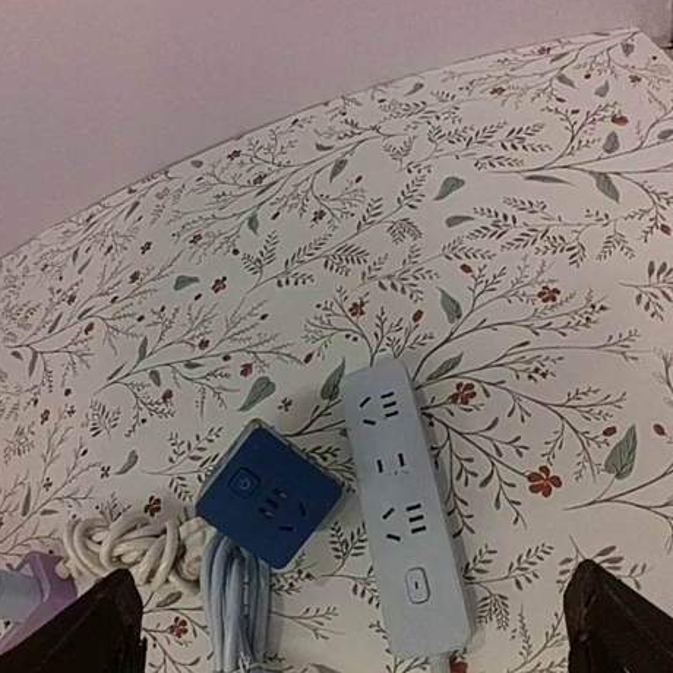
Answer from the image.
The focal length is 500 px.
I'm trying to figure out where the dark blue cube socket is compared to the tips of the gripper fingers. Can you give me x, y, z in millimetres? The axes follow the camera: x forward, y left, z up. (156, 44, -27)
